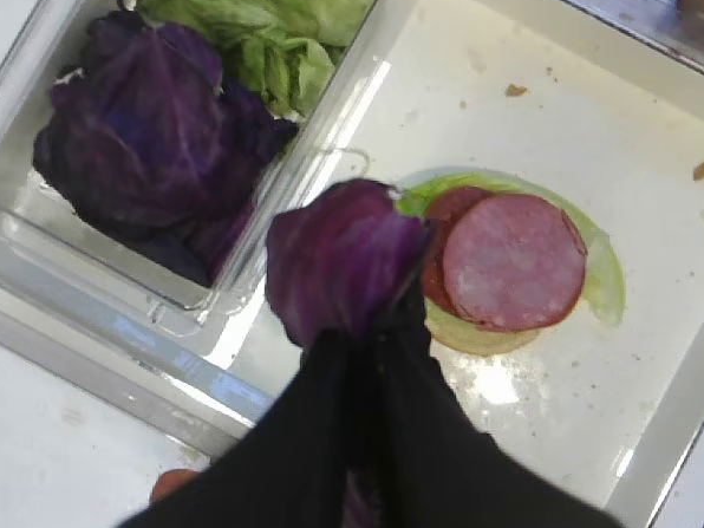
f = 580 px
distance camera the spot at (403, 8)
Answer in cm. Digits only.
29.5
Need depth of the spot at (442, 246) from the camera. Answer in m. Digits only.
0.264
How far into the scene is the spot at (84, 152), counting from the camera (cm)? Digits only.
26.0
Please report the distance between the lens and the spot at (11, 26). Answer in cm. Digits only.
30.2
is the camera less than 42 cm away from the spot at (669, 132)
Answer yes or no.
yes
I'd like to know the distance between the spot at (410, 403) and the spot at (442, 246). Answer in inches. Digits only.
7.2
